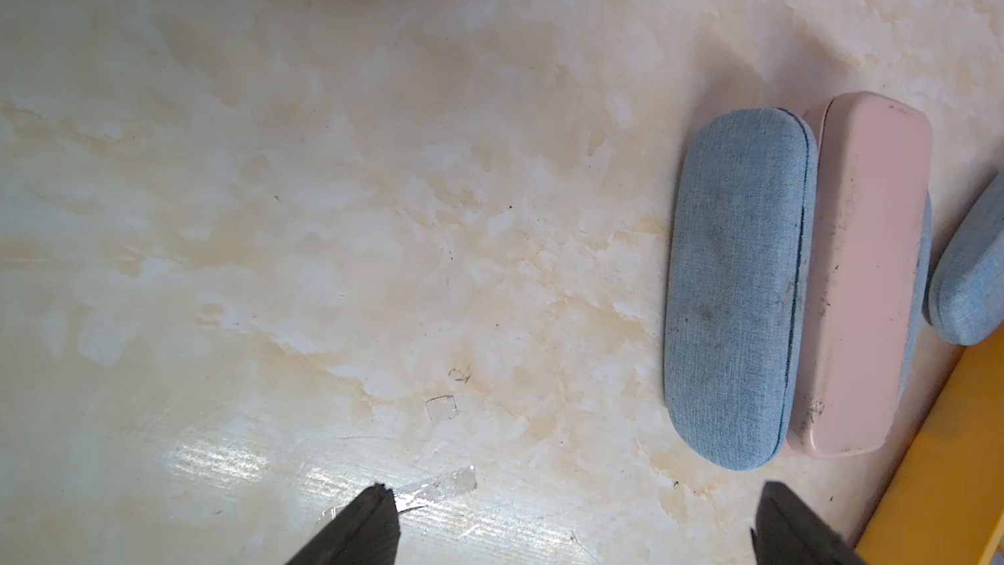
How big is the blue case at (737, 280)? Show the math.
Actual size: about 15.1 cm
Endpoints: (718, 464), (755, 108)
Size in the image = sqrt((755 - 718)^2 + (464 - 108)^2) = 358 px
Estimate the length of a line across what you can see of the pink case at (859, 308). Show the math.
Actual size: about 15.7 cm
Endpoints: (852, 453), (871, 93)
Size in the image = sqrt((871 - 852)^2 + (453 - 93)^2) = 361 px
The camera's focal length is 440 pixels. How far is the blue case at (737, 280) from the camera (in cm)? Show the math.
Distance from the camera = focal length * actual size / size in the image = 440 * 15.1 / 358 = 18.6 cm
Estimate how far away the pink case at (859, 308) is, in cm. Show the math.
Distance from the camera = focal length * actual size / size in the image = 440 * 15.7 / 361 = 19.1 cm
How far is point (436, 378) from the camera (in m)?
0.191
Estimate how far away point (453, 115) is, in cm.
18.4
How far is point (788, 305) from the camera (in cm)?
18.7
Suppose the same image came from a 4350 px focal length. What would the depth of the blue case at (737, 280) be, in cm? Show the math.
Distance from the camera = focal length * actual size / size in the image = 4350 * 15.1 / 358 = 183.5 cm
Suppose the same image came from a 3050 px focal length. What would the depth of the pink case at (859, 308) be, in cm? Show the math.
Distance from the camera = focal length * actual size / size in the image = 3050 * 15.7 / 361 = 132.6 cm
